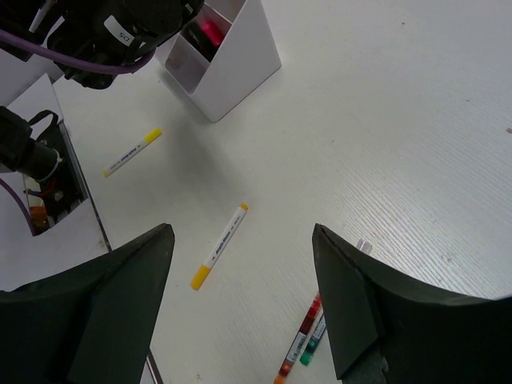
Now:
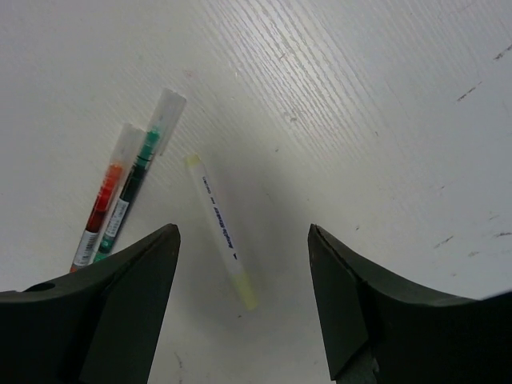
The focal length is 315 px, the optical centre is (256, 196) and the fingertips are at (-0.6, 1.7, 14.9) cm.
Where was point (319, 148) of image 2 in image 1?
[474, 279]
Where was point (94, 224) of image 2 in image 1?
[306, 327]
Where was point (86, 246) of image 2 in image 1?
[297, 345]
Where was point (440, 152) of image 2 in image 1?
out of view
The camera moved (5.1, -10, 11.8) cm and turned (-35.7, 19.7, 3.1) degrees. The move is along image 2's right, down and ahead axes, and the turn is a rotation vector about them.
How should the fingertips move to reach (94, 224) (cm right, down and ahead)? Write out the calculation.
In image 1: (306, 327)
Lens distortion: small
Without the rotation = (306, 327) rotated by (35.7, -19.7, -3.1) degrees = (195, 121)
Disparity in y = 121 − 224 = -103 px
Pixels from centre = 121 − 196 = -75 px
Depth = (focal length × move down − pixels from centre × move ahead) ÷ disparity = (315 × (-10) − (-75) × 11.8) ÷ (-103) = (-3150 − (-885)) ÷ (-103) = -2265 ÷ (-103) = 22.0 cm
Right of the camera = (x − centre x) × depth ÷ focal length = (94 − 256) × 22.0 ÷ 315 = -11.3 cm
Down from the camera = (y − centre y) × depth ÷ focal length = (224 − 196) × 22.0 ÷ 315 = 2.0 cm
From the fingertips = (right, down, depth) − fingertips = (-11.3, 2.0, 22.0) − (-0.6, 1.7, 14.9) = (-10.7, 0.3, 7.1) cm
Between the fingers? no
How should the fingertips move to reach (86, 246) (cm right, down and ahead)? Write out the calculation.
In image 1: (297, 345)
Lens distortion: small
Without the rotation = (297, 345) rotated by (35.7, -19.7, -3.1) degrees = (187, 138)
Disparity in y = 138 − 246 = -108 px
Pixels from centre = 138 − 196 = -58 px
Depth = (focal length × move down − pixels from centre × move ahead) ÷ disparity = (315 × (-10) − (-58) × 11.8) ÷ (-108) = (-3150 − (-684.4)) ÷ (-108) = -2465.6 ÷ (-108) = 22.8 cm
Right of the camera ≈ -12.4 cm
Down from the camera ≈ 3.7 cm
From the fingertips = (right, down, depth) − fingertips = (-12.4, 3.7, 22.8) − (-0.6, 1.7, 14.9) = (-11.8, 2.0, 7.9) cm
Between the fingers? no
